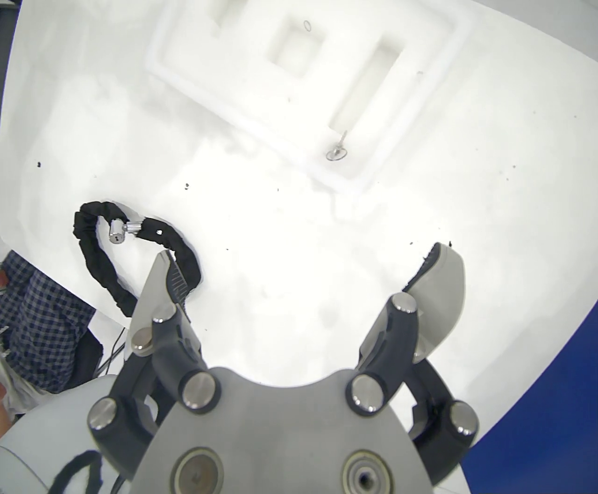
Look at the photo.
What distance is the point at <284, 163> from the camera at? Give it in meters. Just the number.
0.281
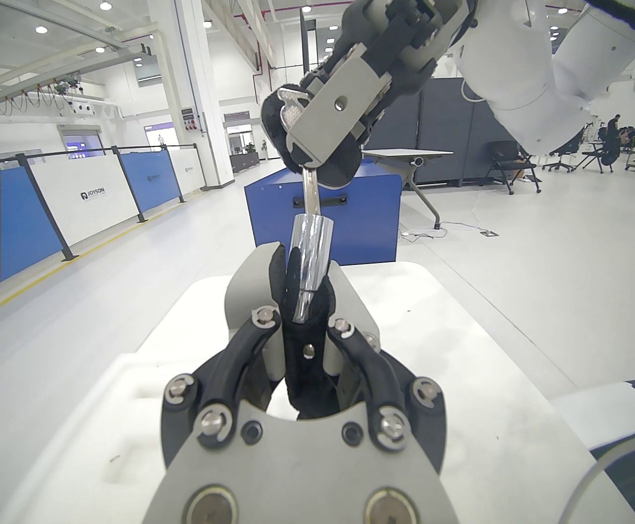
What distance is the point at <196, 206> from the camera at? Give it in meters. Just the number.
4.532
